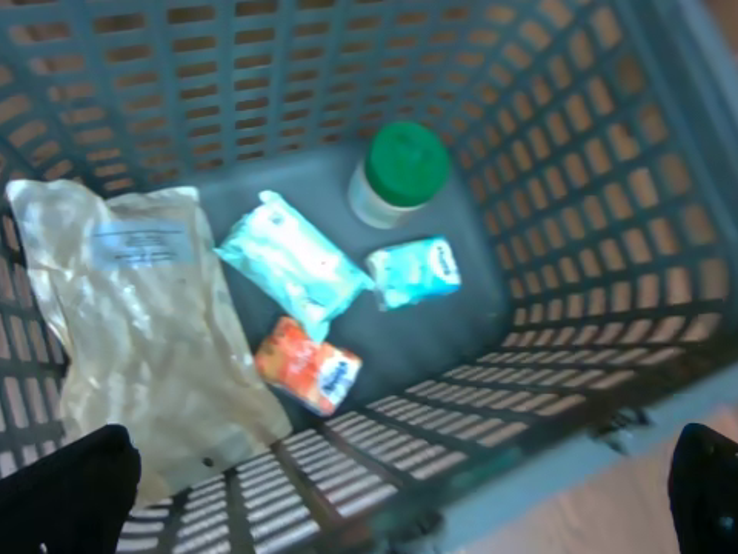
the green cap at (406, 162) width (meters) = 0.07
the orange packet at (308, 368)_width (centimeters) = 4
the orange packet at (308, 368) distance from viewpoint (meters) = 0.40
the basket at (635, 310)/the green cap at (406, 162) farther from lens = green cap
